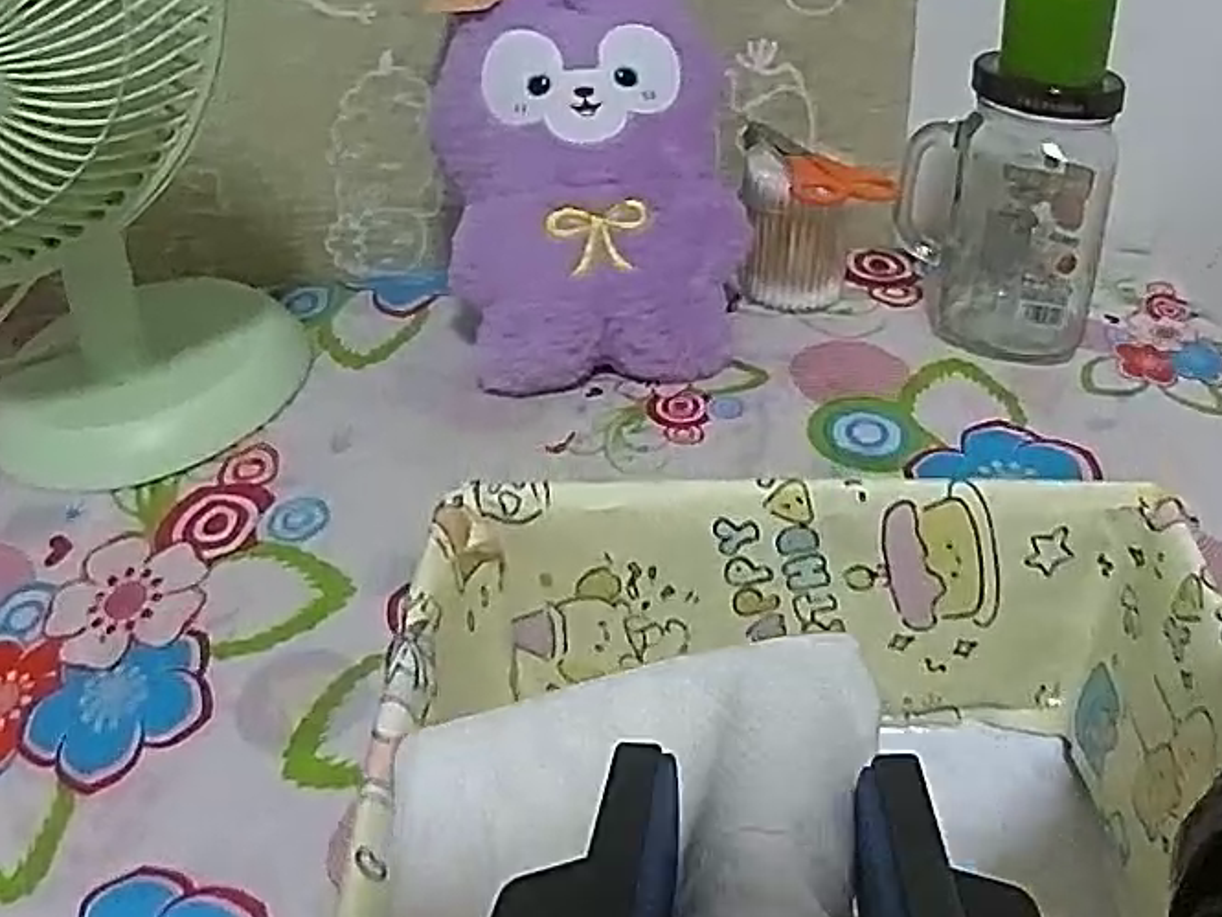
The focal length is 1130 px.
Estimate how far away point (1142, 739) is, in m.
0.28
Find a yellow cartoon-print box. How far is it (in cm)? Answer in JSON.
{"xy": [927, 566], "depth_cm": 29.9}
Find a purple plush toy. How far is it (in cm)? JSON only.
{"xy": [585, 199], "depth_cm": 47.7}
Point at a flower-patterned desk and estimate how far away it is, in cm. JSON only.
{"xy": [45, 860], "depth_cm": 28.8}
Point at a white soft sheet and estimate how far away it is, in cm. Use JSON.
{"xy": [539, 787], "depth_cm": 15.0}
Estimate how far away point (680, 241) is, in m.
0.49
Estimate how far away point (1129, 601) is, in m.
0.30
